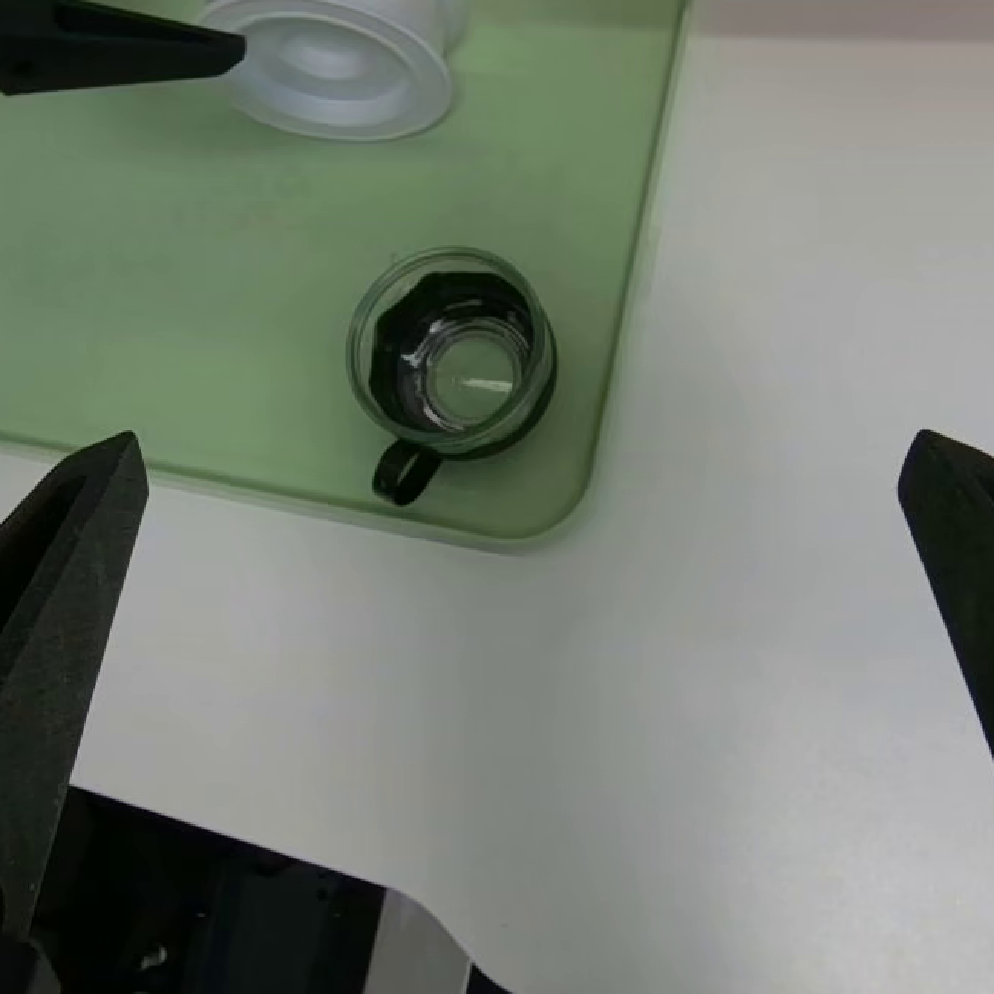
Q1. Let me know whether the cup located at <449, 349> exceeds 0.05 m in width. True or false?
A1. true

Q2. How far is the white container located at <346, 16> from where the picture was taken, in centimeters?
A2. approximately 35.6 cm

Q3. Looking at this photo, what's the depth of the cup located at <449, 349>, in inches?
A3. approximately 16.4 in

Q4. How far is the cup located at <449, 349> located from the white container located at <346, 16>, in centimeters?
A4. approximately 13.2 cm

